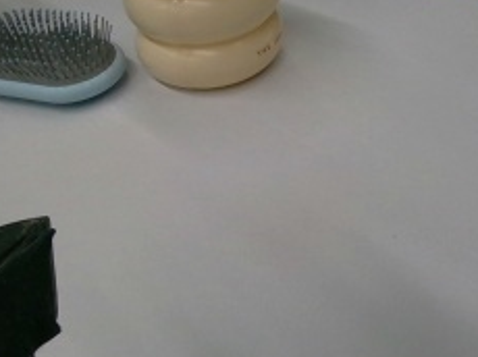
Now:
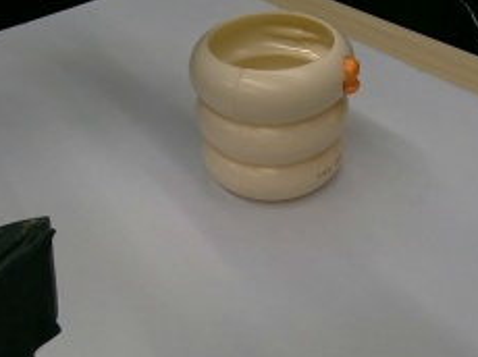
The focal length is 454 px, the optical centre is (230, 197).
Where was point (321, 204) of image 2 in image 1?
[265, 88]
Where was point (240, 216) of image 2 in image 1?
[181, 108]
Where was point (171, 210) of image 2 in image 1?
[108, 112]
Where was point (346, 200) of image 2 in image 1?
[290, 81]
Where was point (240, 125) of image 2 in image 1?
out of view
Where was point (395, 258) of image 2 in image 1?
[344, 124]
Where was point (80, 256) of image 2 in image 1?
[12, 164]
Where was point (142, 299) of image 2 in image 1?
[82, 194]
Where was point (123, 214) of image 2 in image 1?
[57, 122]
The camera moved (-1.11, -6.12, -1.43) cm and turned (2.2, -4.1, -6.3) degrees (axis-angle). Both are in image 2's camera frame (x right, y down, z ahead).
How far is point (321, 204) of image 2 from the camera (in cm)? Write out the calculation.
Same point in image 1: (265, 88)
Lens distortion: small
With the camera's turn undone = (265, 88) rotated by (-2.2, 4.1, 6.3) degrees = (308, 112)
Disparity in y = 112 - 204 = -92 px
Pixels from centre = 112 - 197 = -85 px
Depth = (focal length × move down - pixels from centre × move ahead) / disparity = (454 × (-6.12) - (-85) × (-1.43)) / (-92) = (-2778.48 - 121.55) / (-92) = -2900.03 / (-92) = 31.5 cm
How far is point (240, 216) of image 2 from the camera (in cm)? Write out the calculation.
Same point in image 1: (181, 108)
Lens distortion: small
With the camera's turn undone = (181, 108) rotated by (-2.2, 4.1, 6.3) degrees = (223, 123)
Disparity in y = 123 - 216 = -93 px
Pixels from centre = 123 - 197 = -74 px
Depth = (focal length × move down - pixels from centre × move ahead) / disparity = (454 × (-6.12) - (-74) × (-1.43)) / (-93) = (-2778.48 - 105.82) / (-93) = -2884.3 / (-93) = 31.0 cm
